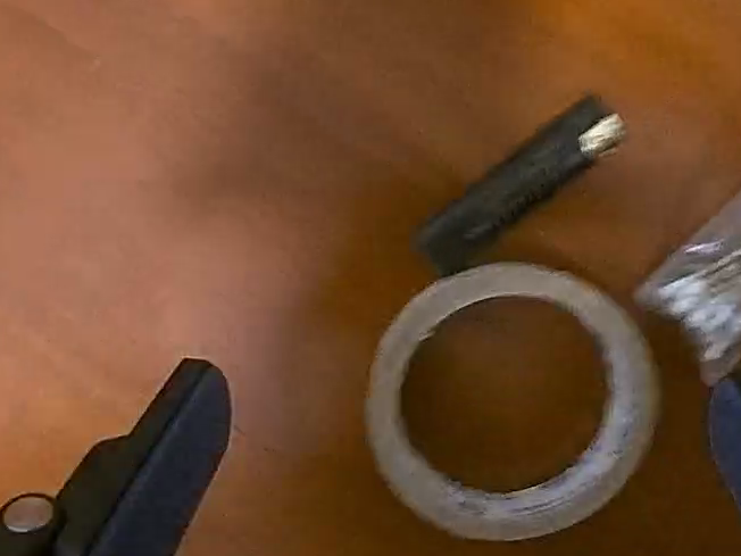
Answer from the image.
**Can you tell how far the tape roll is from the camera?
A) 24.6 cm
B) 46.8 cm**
A)

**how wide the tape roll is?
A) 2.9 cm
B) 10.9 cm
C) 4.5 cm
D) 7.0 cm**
B)

